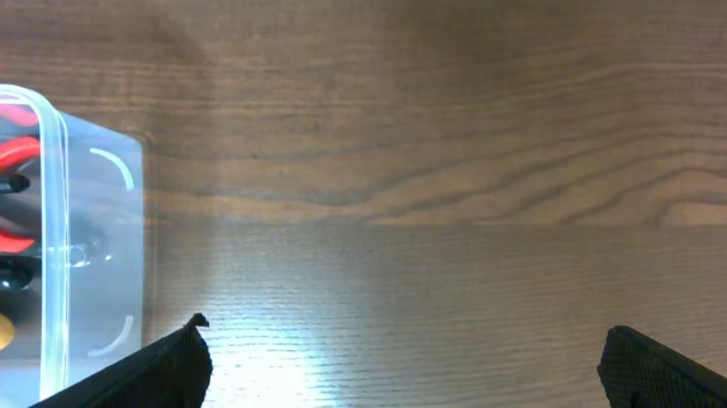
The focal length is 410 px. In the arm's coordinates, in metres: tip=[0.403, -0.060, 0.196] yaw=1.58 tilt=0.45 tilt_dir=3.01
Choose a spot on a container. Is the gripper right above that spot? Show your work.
Container: at (85, 276)
Spot straight below the gripper: (382, 262)
Offset right in the image ~ -0.209 m
Offset up in the image ~ -0.011 m
Image right, in the arm's axes = (cos(yaw), sin(yaw)) = (cos(1.58), sin(1.58)) = (-0.009, 1.000)
Image up, in the arm's axes = (-sin(yaw), cos(yaw)) = (-1.000, -0.009)
Move = offset right * image right + offset up * image up = -0.209 * (-0.009, 1.000) + (-0.011) * (-1.000, -0.009) = (0.013, -0.209) m
Target = tip + move = (0.403, -0.060) + (0.013, -0.209) = (0.416, -0.269) m
Length of the move = sqrt(0.013**2 + (-0.209)**2) = 0.209 m
Lined up (within 0.02 m)? 0.209 >= 0.02, so no
